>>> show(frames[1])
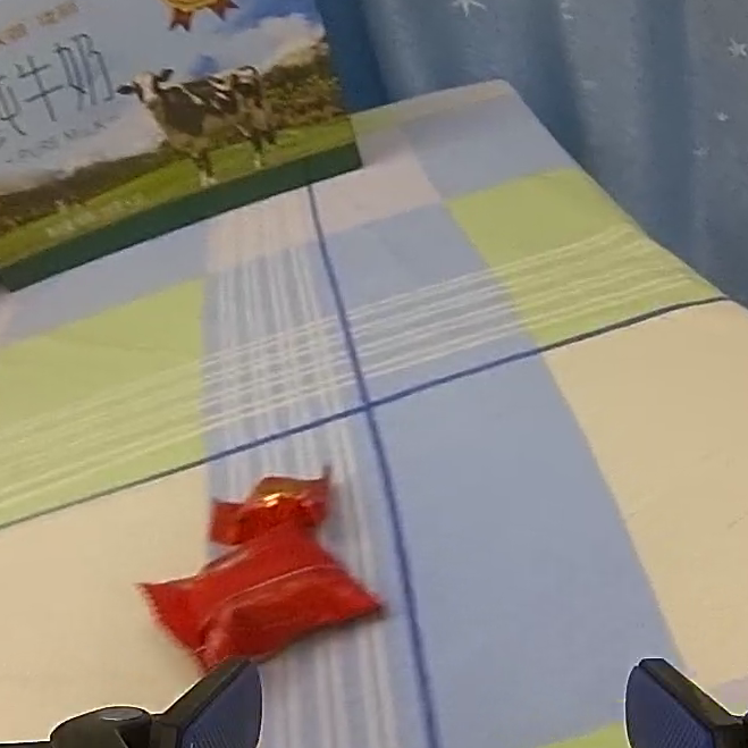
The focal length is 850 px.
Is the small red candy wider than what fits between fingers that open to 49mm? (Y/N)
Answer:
N
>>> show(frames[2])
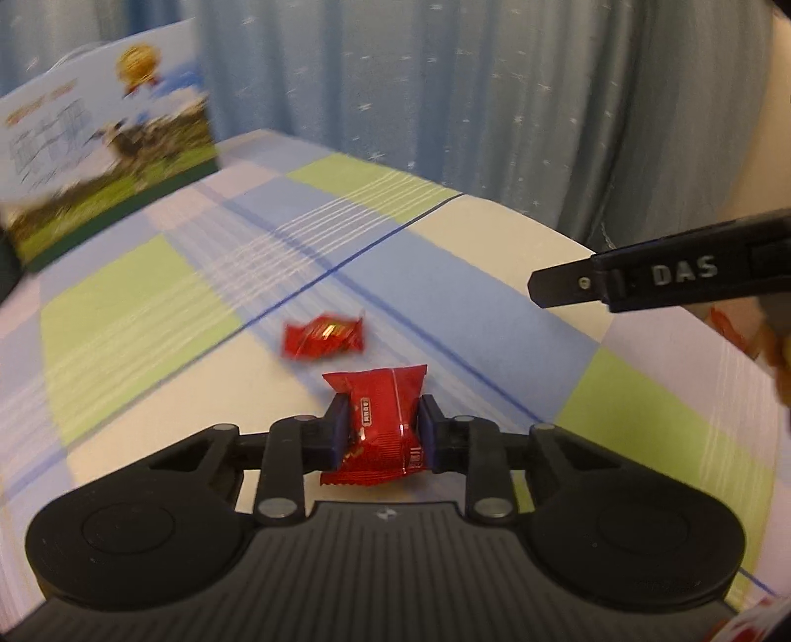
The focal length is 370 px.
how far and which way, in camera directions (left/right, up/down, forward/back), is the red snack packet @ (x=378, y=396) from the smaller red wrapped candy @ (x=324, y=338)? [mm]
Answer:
right: 30, down: 19, back: 51
